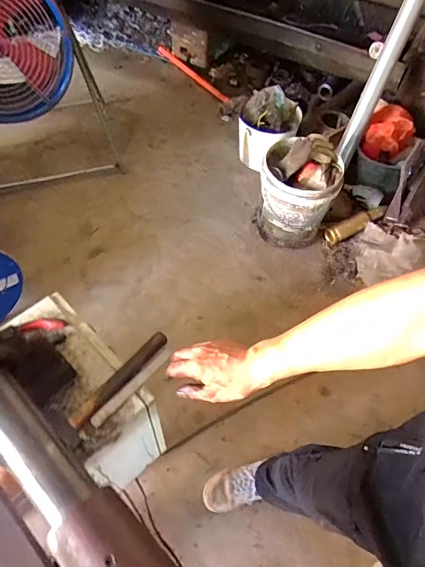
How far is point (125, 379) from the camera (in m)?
0.68
